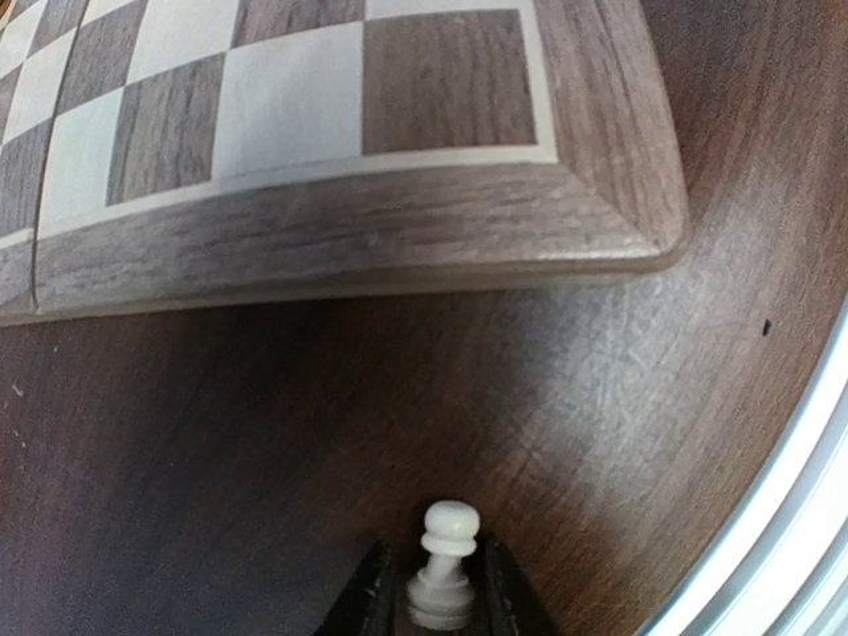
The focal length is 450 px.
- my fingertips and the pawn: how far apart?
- About 0.3 inches
